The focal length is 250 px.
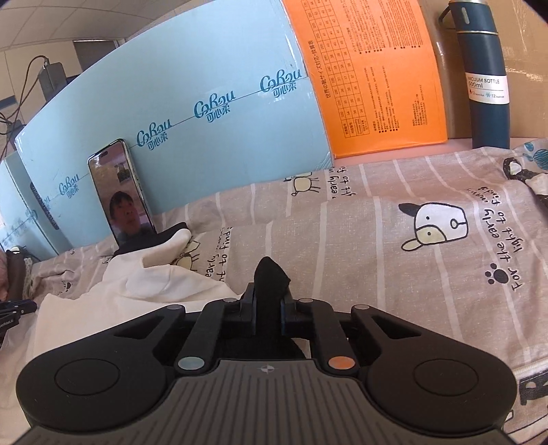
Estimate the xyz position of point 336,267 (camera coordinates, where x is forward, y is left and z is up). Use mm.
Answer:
(184, -53, -30)

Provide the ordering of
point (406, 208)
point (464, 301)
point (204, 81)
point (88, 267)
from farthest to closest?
point (88, 267), point (204, 81), point (406, 208), point (464, 301)

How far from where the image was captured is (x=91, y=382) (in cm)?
4.0

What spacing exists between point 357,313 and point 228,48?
0.311m

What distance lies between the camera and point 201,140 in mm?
311

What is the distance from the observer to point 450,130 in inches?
12.12

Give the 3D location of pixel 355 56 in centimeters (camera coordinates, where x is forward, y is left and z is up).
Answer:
(28.8, -12.9, 24.5)

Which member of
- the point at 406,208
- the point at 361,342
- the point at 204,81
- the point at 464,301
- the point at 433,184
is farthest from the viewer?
the point at 204,81

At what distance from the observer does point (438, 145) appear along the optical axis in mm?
317

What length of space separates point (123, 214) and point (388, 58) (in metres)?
0.435

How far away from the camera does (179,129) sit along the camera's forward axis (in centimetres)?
30.0

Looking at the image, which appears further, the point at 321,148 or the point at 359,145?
the point at 359,145

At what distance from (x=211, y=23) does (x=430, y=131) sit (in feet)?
1.135

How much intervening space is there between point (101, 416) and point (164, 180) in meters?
0.335

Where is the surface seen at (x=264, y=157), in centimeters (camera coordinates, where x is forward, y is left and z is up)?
(33.0, 0.1, 9.3)

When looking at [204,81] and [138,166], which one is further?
[138,166]

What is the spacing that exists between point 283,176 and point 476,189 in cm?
24.5

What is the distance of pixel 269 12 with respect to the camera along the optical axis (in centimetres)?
23.2

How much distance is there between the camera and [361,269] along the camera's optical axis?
17.8 centimetres

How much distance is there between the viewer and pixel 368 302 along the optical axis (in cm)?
15.5

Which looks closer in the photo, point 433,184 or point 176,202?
point 433,184

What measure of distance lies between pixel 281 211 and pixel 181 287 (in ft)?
0.457

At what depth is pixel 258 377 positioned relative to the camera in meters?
0.051
